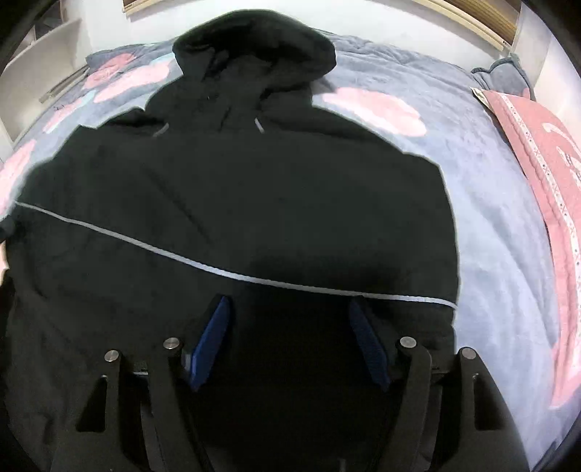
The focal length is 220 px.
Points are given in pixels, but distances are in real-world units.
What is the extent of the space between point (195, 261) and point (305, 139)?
0.406ft

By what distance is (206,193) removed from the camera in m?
0.138

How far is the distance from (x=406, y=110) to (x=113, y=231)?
37.7 cm

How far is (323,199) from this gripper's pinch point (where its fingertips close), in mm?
66

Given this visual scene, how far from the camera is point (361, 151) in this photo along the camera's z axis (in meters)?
0.160

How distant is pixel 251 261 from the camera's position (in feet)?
0.387

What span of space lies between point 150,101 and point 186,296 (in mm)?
261

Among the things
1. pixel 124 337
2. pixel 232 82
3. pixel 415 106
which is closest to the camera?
pixel 124 337

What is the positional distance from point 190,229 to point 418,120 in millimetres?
319

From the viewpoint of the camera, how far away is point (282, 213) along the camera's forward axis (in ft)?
0.427

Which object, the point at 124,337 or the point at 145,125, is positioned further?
the point at 145,125

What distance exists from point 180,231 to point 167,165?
0.067 metres

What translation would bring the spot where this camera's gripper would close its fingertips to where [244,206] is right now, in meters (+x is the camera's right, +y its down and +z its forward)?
(-0.028, -0.058, 0.004)

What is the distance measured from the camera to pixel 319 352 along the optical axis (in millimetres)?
98

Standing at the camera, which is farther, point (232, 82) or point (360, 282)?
point (232, 82)

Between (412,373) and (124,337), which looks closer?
(412,373)

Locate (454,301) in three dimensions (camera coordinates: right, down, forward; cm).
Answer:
(10.0, 3.6, 10.5)

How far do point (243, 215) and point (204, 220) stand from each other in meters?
0.025

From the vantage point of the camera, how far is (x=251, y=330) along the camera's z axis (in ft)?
0.335

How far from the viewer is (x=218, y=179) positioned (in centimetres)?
14.3

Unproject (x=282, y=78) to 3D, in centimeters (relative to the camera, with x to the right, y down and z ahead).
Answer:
(-0.8, -19.6, 21.5)

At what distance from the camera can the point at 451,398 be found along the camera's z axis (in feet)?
0.161

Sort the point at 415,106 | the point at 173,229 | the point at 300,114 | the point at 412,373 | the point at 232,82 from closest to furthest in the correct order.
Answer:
the point at 412,373
the point at 173,229
the point at 300,114
the point at 232,82
the point at 415,106

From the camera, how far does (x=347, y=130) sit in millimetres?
183

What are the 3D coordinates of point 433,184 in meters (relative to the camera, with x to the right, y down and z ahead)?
(0.117, -0.046, 0.149)

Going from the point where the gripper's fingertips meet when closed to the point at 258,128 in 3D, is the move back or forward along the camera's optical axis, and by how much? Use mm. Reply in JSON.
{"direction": "forward", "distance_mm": 59}

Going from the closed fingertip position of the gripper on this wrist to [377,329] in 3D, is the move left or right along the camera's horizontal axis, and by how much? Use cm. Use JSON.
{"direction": "right", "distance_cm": 3.4}
